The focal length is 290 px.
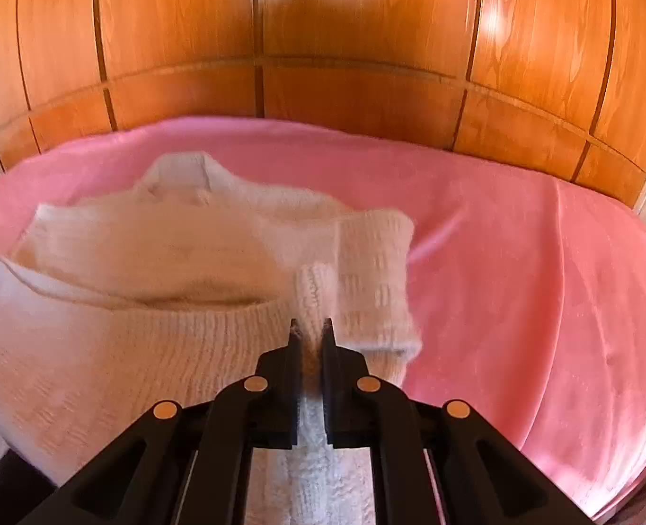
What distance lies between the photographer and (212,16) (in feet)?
1.20

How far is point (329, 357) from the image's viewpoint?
0.331ft

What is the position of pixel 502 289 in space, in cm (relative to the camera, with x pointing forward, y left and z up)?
(24.6, -17.4, -2.7)

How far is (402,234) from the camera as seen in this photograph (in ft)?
0.71

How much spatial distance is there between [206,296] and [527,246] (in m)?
0.34

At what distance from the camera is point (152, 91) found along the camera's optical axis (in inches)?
18.46

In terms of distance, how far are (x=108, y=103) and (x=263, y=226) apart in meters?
0.63

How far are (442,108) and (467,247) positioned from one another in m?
0.30

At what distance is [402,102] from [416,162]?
0.468ft

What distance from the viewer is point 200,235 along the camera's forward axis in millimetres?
213

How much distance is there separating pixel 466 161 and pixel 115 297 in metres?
0.48

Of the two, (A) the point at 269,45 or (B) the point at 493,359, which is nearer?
(B) the point at 493,359

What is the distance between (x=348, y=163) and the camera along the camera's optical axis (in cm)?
38.9

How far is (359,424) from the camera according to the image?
7.3 centimetres

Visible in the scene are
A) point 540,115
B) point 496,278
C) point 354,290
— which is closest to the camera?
point 354,290

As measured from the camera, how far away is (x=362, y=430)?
0.07m

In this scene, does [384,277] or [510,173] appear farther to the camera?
[510,173]

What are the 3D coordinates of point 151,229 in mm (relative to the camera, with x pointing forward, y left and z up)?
(218, 145, 28)

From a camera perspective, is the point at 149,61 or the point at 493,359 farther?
the point at 149,61

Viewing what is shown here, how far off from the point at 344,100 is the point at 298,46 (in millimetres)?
129

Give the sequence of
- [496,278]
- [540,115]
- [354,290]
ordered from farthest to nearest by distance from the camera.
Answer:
[540,115] → [496,278] → [354,290]

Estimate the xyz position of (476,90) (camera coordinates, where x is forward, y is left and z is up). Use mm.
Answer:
(396, -273, 295)

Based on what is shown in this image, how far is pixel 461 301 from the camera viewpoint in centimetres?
23.4
